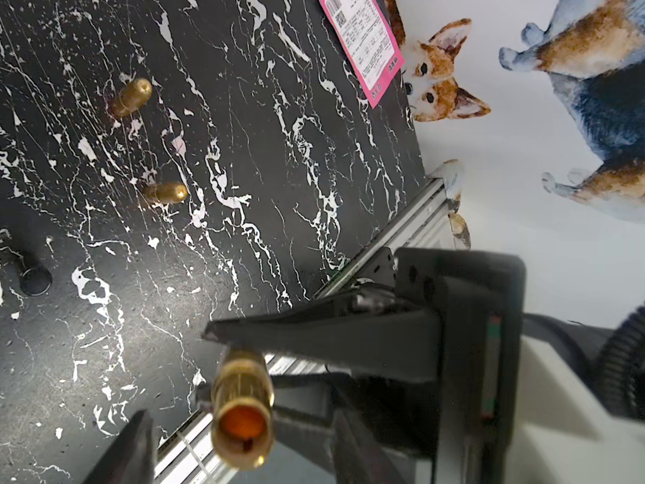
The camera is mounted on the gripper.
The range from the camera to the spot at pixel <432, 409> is 5.2 inches.
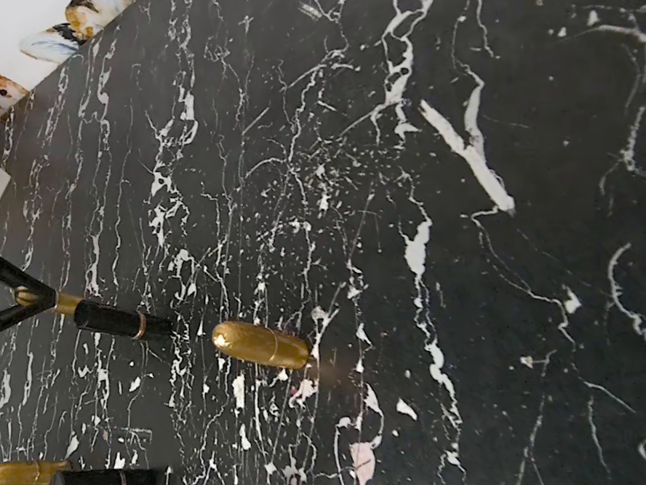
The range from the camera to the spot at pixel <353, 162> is 12.9 inches.
